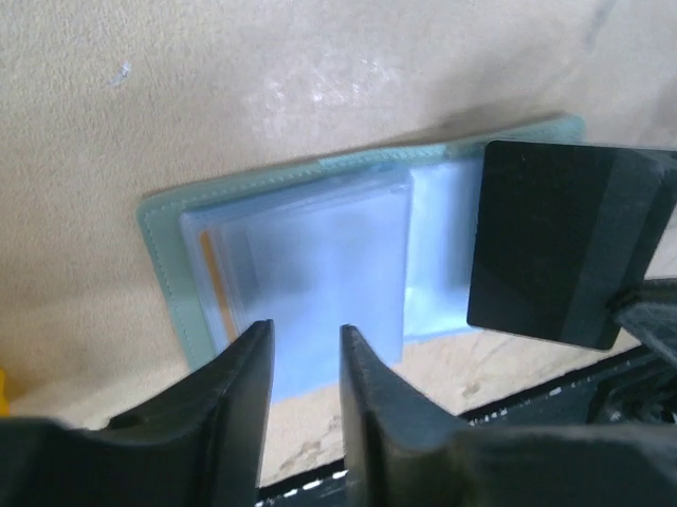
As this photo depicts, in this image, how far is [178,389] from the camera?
0.288 ft

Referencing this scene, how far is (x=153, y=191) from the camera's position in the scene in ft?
0.436

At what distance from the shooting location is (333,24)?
0.405 feet

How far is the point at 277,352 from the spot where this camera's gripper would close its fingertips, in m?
0.034

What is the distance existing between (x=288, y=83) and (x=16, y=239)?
3.51 inches

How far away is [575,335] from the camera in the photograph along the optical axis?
0.170m

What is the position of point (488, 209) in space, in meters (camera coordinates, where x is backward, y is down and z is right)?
(-0.154, -0.015, 0.050)

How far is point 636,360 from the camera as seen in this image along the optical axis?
1.134 ft

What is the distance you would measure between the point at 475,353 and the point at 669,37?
169mm

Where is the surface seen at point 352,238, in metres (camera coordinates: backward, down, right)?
(-0.155, -0.005, 0.005)

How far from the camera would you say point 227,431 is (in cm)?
7.7

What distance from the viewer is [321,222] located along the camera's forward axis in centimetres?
14.7

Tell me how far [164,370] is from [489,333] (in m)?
0.169

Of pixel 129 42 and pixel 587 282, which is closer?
pixel 129 42

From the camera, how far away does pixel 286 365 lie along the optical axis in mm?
183

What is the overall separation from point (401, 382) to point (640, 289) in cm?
10.4

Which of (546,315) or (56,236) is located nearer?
(56,236)

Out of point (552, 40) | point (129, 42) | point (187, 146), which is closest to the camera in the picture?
point (129, 42)

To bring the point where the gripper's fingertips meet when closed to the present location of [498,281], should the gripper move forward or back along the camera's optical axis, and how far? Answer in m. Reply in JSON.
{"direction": "forward", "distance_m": 0.022}

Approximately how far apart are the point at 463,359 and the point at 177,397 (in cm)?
20.5

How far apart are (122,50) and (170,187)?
39 millimetres

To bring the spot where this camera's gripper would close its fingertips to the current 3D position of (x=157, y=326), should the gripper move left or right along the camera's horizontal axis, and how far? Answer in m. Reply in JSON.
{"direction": "left", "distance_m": 0.055}

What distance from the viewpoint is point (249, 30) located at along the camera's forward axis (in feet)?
0.382

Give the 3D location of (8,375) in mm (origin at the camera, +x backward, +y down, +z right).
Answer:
(-153, 42, -114)

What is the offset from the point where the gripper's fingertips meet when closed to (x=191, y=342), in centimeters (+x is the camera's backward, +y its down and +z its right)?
(-2.6, 0.9, -4.6)

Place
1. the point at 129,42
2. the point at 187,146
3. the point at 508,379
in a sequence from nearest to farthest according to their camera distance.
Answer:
the point at 129,42 → the point at 187,146 → the point at 508,379

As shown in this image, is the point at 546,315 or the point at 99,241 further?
the point at 546,315
